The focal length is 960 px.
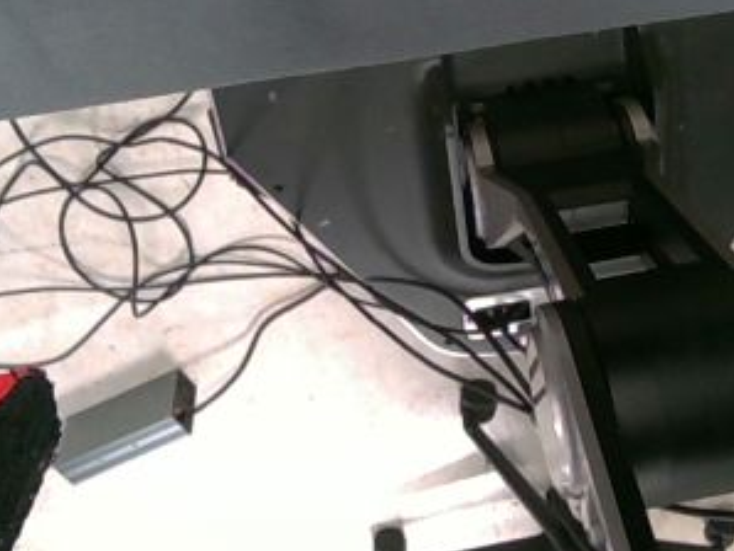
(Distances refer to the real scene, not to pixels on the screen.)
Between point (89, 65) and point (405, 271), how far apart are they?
77.3 centimetres

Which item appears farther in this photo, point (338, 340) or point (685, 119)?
point (338, 340)

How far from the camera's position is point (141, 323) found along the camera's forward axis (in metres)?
1.327

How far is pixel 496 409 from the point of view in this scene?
57.44 inches

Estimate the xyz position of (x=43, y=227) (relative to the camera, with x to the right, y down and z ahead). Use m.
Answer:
(-0.399, -0.062, 1.217)

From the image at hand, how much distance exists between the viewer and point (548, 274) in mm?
703

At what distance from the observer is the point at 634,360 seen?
0.496 m

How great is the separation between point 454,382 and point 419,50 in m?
1.229

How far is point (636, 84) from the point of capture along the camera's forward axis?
2.836ft

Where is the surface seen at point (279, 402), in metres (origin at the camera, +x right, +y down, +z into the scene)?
(-0.125, 0.183, 1.434)

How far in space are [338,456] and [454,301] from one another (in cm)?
57.3

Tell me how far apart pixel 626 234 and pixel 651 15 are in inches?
22.04

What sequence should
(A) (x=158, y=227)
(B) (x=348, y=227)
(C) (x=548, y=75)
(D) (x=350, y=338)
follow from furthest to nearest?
(D) (x=350, y=338) → (A) (x=158, y=227) → (B) (x=348, y=227) → (C) (x=548, y=75)

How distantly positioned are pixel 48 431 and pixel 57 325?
128.2 cm

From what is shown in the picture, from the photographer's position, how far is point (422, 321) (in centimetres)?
103.4

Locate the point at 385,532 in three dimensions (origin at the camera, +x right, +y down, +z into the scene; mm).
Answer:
(33, 422, 1625)

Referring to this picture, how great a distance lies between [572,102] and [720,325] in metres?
0.393

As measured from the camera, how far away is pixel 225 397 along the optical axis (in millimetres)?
1422

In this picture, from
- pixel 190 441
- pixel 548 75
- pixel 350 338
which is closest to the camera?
pixel 548 75

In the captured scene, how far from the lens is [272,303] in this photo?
51.84 inches

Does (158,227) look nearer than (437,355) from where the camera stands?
Yes

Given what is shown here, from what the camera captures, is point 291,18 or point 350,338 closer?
point 291,18

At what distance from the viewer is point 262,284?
1294 millimetres
